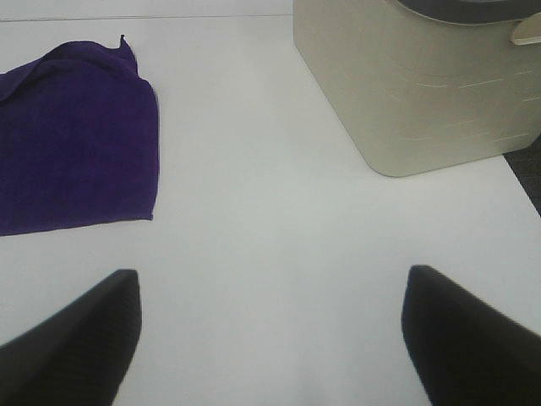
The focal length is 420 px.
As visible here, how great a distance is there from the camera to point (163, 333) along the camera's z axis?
0.346 metres

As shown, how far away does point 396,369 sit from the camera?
0.335 meters

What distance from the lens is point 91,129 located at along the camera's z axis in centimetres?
49.0

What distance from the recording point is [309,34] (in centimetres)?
55.7

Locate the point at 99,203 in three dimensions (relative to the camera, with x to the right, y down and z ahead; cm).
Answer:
(-17.2, 1.5, 42.8)

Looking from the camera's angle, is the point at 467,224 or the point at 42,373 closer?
the point at 42,373

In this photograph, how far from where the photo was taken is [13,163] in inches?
17.89

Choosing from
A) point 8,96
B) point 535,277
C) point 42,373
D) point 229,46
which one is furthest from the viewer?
point 229,46

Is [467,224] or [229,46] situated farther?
[229,46]

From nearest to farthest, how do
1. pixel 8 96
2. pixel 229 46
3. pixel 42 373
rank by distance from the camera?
pixel 42 373 → pixel 8 96 → pixel 229 46

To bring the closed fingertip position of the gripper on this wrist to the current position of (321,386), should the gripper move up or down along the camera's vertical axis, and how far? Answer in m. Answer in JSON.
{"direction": "down", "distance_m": 0.119}

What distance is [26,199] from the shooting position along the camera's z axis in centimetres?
42.6

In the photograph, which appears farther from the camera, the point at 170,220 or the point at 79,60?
the point at 79,60

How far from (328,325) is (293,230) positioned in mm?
98

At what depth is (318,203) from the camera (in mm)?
440

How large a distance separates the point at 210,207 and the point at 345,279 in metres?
0.152

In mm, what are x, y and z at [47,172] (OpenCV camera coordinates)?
(-234, -16, 448)

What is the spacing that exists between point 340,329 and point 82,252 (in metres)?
0.243

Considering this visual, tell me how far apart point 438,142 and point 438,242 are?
101mm

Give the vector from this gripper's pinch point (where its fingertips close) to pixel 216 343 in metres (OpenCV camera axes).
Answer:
(-0.044, 0.094, 0.222)

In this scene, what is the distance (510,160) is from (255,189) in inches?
11.74

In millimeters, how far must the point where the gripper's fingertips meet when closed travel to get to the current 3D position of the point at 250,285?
263

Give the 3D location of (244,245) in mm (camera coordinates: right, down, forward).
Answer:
(-25, 55, 403)

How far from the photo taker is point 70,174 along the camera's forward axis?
44.8cm

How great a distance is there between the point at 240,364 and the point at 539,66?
0.364 metres

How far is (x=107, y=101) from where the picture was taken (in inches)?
20.19

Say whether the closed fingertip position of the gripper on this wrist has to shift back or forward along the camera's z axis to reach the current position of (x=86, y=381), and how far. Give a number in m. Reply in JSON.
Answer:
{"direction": "back", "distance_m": 0.032}
